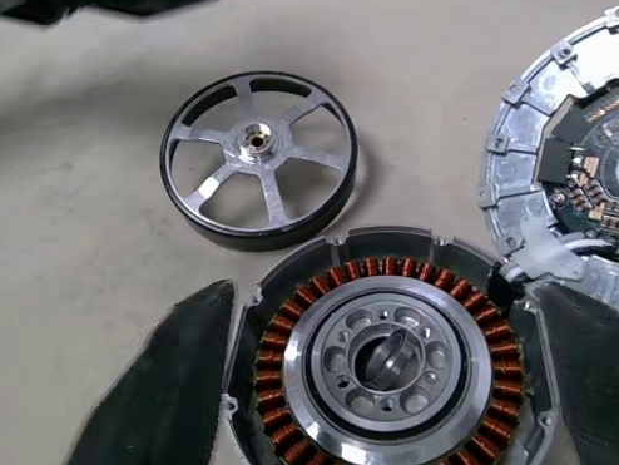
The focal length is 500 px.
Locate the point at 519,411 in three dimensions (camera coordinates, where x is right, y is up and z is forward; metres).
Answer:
(0.050, -0.043, 0.116)

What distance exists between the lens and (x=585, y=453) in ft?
0.266

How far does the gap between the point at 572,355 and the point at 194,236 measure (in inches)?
5.46

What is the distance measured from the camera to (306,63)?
25.7 centimetres

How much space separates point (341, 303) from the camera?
0.139 m

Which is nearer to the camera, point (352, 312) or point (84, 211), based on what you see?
point (352, 312)

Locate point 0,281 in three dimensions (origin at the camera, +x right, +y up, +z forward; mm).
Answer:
(-115, -18, 189)

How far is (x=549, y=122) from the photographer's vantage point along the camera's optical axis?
0.127 metres

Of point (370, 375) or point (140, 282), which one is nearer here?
point (370, 375)

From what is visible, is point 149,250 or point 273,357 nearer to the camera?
point 273,357

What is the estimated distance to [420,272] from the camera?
0.468 ft

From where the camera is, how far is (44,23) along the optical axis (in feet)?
0.657

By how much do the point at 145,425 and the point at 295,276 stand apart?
8.6 cm

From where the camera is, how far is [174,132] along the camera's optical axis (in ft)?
0.634

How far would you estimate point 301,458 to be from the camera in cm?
11.8

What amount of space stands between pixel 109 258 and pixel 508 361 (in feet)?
0.469

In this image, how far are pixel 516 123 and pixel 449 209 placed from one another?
55 millimetres

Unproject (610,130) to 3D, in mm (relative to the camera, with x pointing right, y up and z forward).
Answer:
(75, 25, 119)

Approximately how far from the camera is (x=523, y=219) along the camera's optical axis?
0.414 ft

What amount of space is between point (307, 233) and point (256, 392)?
2.52 inches
